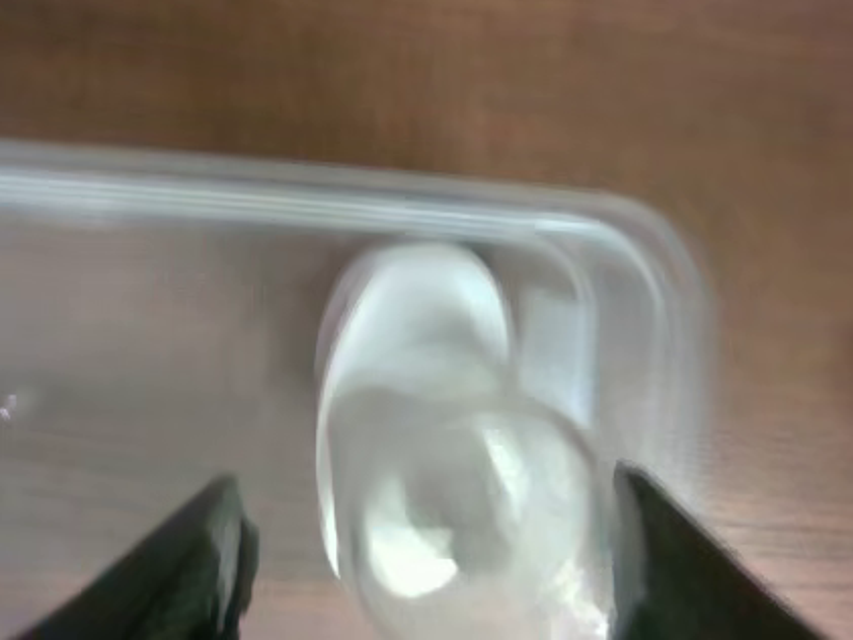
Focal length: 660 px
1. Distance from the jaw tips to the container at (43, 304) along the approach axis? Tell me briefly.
Approximately 10.8 cm.
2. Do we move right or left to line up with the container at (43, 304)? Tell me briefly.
Confirmed: left.
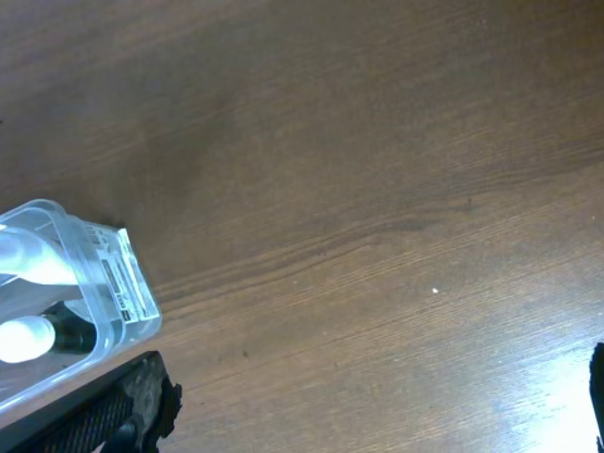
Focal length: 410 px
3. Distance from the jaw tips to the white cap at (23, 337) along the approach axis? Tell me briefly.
Approximately 15.0 cm.
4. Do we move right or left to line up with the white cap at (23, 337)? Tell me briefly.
Confirmed: left.
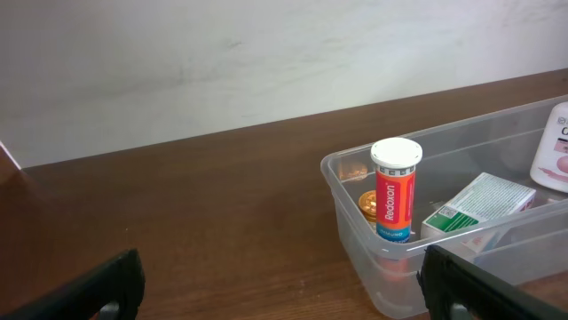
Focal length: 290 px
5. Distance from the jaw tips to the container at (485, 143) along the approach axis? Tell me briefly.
Approximately 22.3 cm.
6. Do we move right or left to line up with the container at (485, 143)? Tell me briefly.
Confirmed: right.
